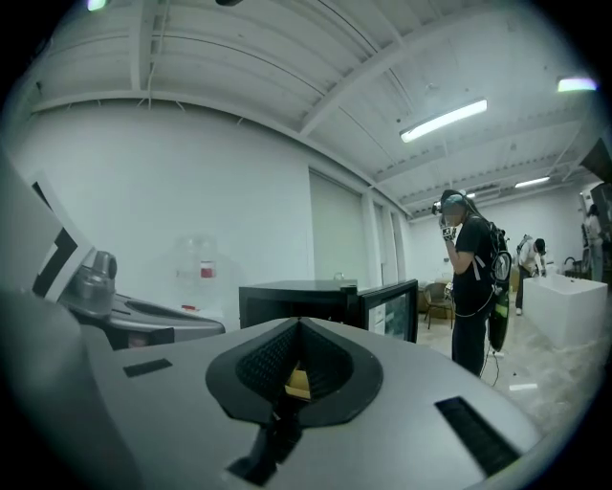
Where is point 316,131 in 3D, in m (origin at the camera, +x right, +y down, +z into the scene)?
(0.162, -1.608, 1.711)

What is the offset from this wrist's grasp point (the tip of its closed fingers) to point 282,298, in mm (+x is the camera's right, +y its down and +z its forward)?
(-55, 95, 288)

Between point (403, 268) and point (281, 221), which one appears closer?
point (281, 221)

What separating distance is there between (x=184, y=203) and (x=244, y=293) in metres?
1.007

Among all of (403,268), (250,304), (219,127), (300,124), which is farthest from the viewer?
(403,268)

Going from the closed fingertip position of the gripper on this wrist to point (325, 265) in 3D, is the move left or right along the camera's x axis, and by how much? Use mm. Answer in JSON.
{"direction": "right", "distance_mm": 292}

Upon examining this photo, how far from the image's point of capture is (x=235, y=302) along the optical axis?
1.065 meters

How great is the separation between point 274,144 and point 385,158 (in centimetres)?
202.8

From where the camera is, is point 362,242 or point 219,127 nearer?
point 219,127

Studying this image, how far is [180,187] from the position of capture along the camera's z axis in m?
0.903

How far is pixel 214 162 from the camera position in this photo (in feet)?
3.586

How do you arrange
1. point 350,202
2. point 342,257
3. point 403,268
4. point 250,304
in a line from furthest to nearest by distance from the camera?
point 403,268
point 350,202
point 342,257
point 250,304

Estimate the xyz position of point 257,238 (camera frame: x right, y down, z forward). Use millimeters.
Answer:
(-424, -67, 1271)

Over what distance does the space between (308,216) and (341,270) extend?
0.994 metres

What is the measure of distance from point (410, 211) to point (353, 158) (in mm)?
2900

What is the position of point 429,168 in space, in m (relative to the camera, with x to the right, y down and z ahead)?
(2.635, -1.625, 2.250)

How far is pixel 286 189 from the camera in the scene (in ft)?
5.084

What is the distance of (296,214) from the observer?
1.587 meters

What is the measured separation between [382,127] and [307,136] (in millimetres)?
1090

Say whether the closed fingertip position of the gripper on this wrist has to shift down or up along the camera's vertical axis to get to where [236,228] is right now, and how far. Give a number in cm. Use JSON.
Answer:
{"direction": "up", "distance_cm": 20.6}

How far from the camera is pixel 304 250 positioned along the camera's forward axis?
5.206 ft

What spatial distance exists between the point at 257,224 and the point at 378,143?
88.12 inches

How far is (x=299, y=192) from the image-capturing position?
1665 millimetres

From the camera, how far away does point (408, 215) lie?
12.653 ft

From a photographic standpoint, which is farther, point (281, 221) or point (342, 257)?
point (342, 257)

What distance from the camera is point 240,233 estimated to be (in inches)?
46.53

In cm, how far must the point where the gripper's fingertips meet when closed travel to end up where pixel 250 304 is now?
40.8
